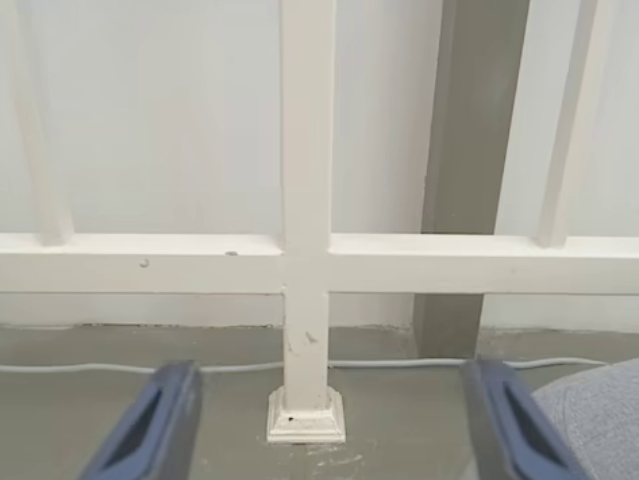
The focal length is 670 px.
(1) In the actual world, pixel <303, 459> is how far from the white railing located at <308, 248>?
Solution: 19.2cm
(2) What is the distance between the camera and the white railing located at <308, 248>?
Solution: 54.2cm
(3) How far off is pixel <180, 184> from pixel <257, 376>?
Solution: 25.3cm
(4) How far is pixel <345, 157> from me, looking through this camera?
Solution: 80.6cm
(5) Report the depth value at pixel <257, 376>.
Solution: 69.8cm
(6) Which is the more faraway one, pixel <169, 56> or pixel <303, 459>?
Solution: pixel <169, 56>
